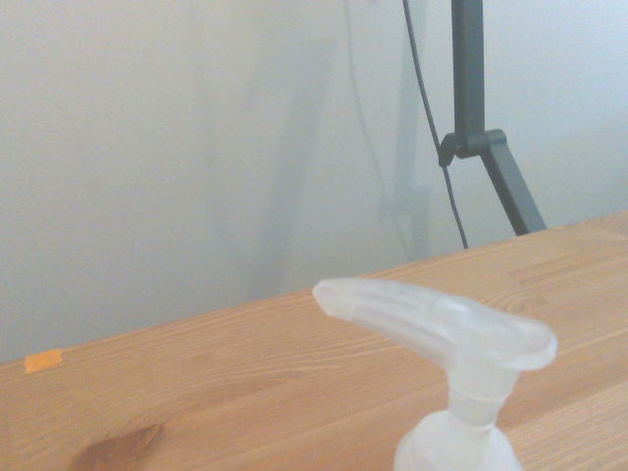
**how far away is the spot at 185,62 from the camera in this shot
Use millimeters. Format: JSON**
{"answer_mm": 688}

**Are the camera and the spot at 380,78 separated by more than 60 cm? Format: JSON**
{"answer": true}

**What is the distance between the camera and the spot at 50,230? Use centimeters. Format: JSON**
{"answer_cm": 69.9}

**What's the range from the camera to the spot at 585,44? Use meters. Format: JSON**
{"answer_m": 0.949}

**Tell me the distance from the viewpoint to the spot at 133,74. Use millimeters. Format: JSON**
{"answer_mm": 668}

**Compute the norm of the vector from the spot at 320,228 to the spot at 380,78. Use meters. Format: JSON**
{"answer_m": 0.226}

